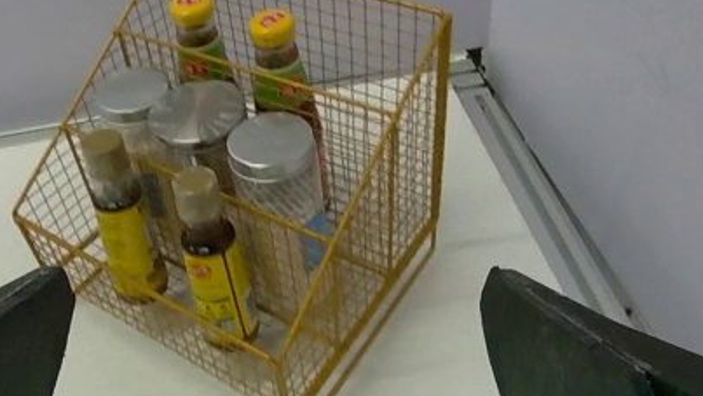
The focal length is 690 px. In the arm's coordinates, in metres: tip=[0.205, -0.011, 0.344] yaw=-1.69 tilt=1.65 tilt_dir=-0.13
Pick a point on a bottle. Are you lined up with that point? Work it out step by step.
Bottle: pixel (135, 264)
Going straight down, the gripper lands: below the image
Offset right in the image: about -0.139 m
Offset up in the image: about 0.231 m
Image right, in the arm's axes = (cos(yaw), sin(yaw)) = (cos(-1.69), sin(-1.69)) = (-0.119, -0.993)
Image up, in the arm's axes = (-sin(yaw), cos(yaw)) = (0.993, -0.119)
Move = offset right * image right + offset up * image up = -0.139 * (-0.119, -0.993) + 0.231 * (0.993, -0.119) = (0.246, 0.111) m
New position = tip + move = (0.205, -0.011) + (0.246, 0.111) = (0.451, 0.100) m
Distance to move = sqrt(0.246^2 + 0.111^2) = 0.270 m
Lined up (within 0.02 m)? 0.270 >= 0.02, so no
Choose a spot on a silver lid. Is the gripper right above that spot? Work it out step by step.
Silver lid: pixel (197, 114)
Going straight down, the gripper lands: below the image
Offset right in the image: about -0.074 m
Offset up in the image: about 0.275 m
Image right, in the arm's axes = (cos(yaw), sin(yaw)) = (cos(-1.69), sin(-1.69)) = (-0.119, -0.993)
Image up, in the arm's axes = (-sin(yaw), cos(yaw)) = (0.993, -0.119)
Move = offset right * image right + offset up * image up = -0.074 * (-0.119, -0.993) + 0.275 * (0.993, -0.119) = (0.282, 0.041) m
New position = tip + move = (0.205, -0.011) + (0.282, 0.041) = (0.487, 0.030) m
Distance to move = sqrt(0.282^2 + 0.041^2) = 0.285 m
Lined up (within 0.02 m)? 0.285 >= 0.02, so no
